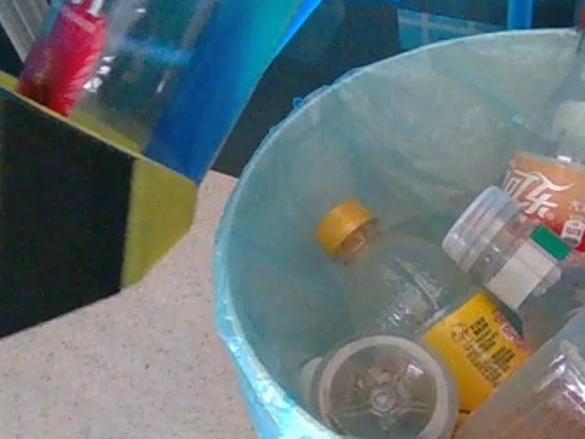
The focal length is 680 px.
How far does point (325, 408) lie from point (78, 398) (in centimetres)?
42.5

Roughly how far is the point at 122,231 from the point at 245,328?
3.81 inches

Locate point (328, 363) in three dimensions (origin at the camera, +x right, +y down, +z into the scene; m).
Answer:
(0.015, 0.058, 0.268)

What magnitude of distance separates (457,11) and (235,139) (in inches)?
12.65

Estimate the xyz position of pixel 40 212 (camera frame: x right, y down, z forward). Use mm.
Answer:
(-57, -1, 163)

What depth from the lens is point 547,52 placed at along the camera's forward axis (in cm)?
35.6

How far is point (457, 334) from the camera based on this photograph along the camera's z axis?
0.304 metres

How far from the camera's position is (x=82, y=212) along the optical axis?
0.169m

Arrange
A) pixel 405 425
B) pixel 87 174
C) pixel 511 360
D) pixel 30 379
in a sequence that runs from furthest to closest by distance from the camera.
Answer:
pixel 30 379 → pixel 511 360 → pixel 405 425 → pixel 87 174

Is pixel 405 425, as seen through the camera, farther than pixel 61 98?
Yes

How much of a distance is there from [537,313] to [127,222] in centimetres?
20.3

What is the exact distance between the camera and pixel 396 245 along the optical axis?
0.342 metres

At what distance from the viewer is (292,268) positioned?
0.336m

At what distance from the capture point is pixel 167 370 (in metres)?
0.621

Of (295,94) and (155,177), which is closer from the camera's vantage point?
(155,177)

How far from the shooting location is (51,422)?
606 millimetres

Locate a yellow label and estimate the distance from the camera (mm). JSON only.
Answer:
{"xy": [478, 347], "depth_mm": 301}

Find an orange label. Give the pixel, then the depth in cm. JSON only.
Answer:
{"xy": [577, 174], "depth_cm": 31.8}

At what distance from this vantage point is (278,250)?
0.328 meters
